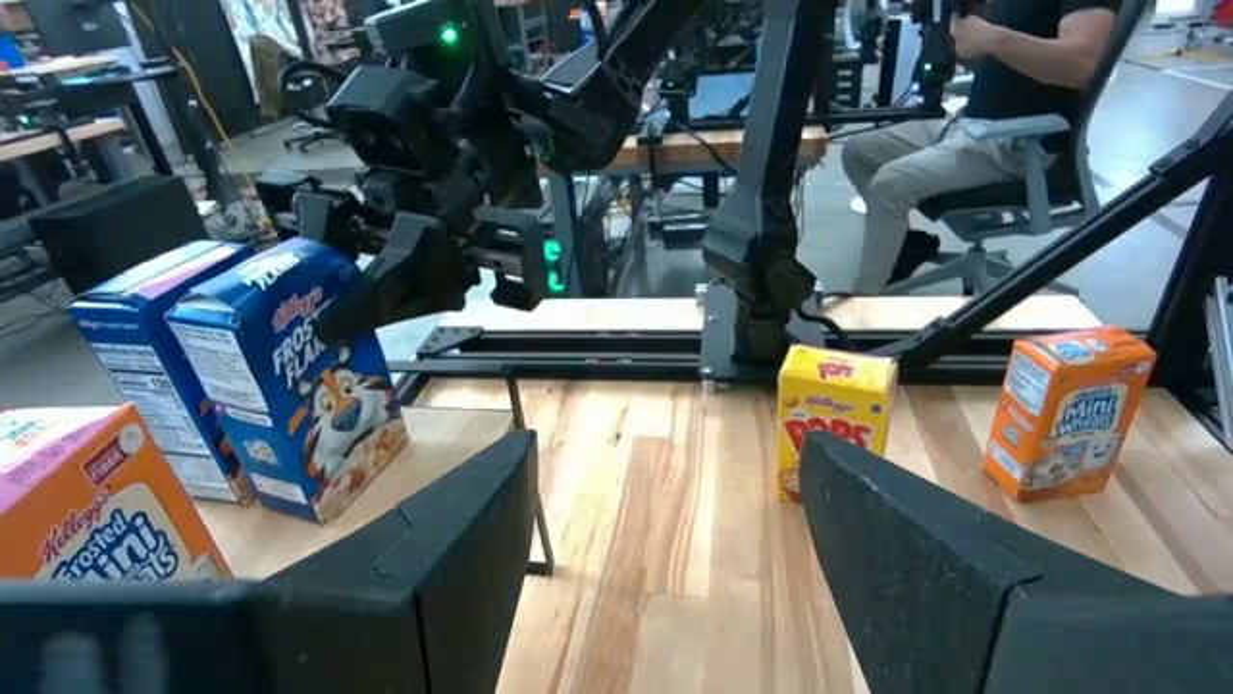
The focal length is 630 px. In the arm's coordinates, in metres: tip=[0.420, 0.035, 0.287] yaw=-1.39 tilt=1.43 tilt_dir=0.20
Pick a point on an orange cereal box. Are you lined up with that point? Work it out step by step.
Orange cereal box: pixel (101, 521)
Going straight down, the gripper lands: below the image
Gap right in the image ≈ -0.175 m
Gap up in the image ≈ 0.053 m
Image right, in the arm's axes = (cos(yaw), sin(yaw)) = (cos(-1.39), sin(-1.39)) = (0.180, -0.984)
Image up, in the arm's axes = (-sin(yaw), cos(yaw)) = (0.984, 0.180)
Move = gap right * image right + gap up * image up = -0.175 * (0.180, -0.984) + 0.053 * (0.984, 0.180) = (0.021, 0.182) m
New position = tip + move = (0.420, 0.035) + (0.021, 0.182) = (0.441, 0.217) m
Length of the move = sqrt(0.021^2 + 0.182^2) = 0.183 m
Lined up (within 0.02 m)? 0.183 >= 0.02, so no
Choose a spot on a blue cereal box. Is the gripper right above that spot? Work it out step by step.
Blue cereal box: pixel (297, 388)
Going straight down, the gripper lands: below the image
Gap right in the image ≈ -0.168 m
Gap up in the image ≈ 0.158 m
Image right, in the arm's axes = (cos(yaw), sin(yaw)) = (cos(-1.39), sin(-1.39)) = (0.180, -0.984)
Image up, in the arm's axes = (-sin(yaw), cos(yaw)) = (0.984, 0.180)
Move = gap right * image right + gap up * image up = -0.168 * (0.180, -0.984) + 0.158 * (0.984, 0.180) = (0.125, 0.194) m
New position = tip + move = (0.420, 0.035) + (0.125, 0.194) = (0.545, 0.229) m
Length of the move = sqrt(0.125^2 + 0.194^2) = 0.231 m
Lined up (within 0.02 m)? 0.231 >= 0.02, so no
